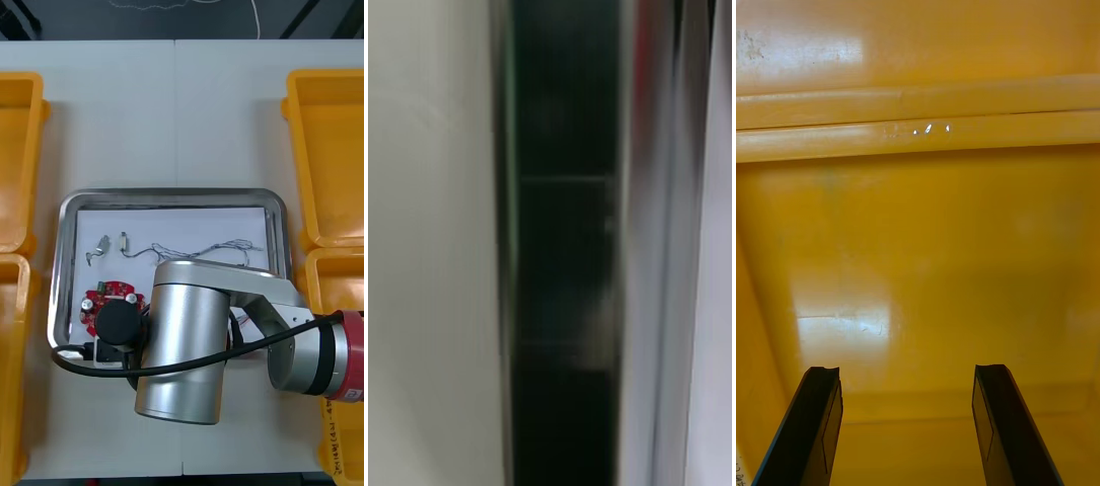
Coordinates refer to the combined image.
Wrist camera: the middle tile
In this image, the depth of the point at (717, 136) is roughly 9.5 cm.
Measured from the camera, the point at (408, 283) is 10.4 cm away.
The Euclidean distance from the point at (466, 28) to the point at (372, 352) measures 5.1 cm.
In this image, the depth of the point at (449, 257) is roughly 10.2 cm.
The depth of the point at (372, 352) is 10.8 cm.
